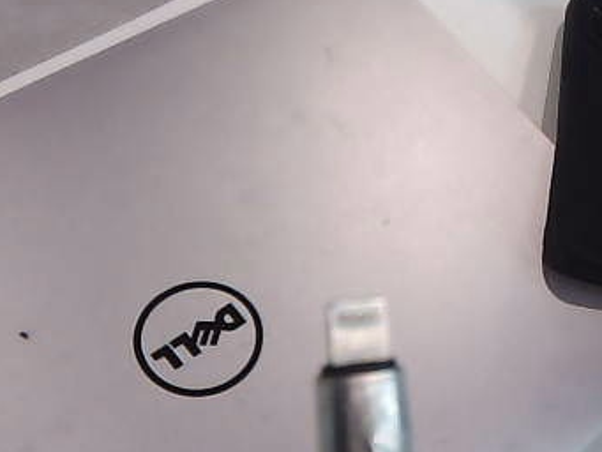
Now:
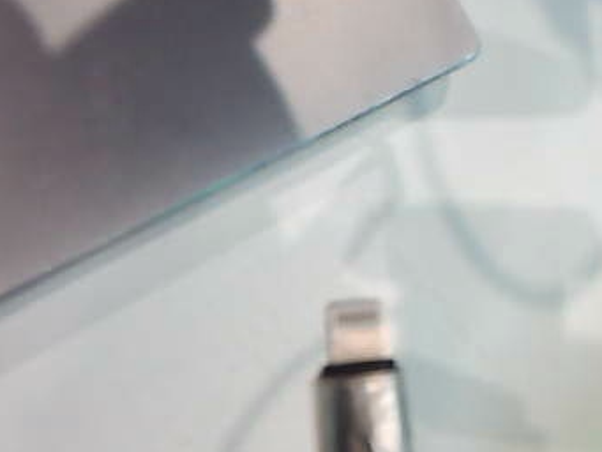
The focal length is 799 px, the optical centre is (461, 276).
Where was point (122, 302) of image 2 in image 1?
out of view
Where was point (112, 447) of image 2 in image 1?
out of view
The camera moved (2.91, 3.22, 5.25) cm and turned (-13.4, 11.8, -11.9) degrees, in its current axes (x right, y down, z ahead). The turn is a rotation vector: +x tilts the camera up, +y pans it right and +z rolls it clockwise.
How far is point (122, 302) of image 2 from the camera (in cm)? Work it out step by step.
Same point in image 1: out of view, so can't triangulate
Depth by eye ~ 22.9 cm
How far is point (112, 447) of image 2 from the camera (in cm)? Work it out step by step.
Same point in image 1: out of view, so can't triangulate
Depth by eye ~ 22.2 cm
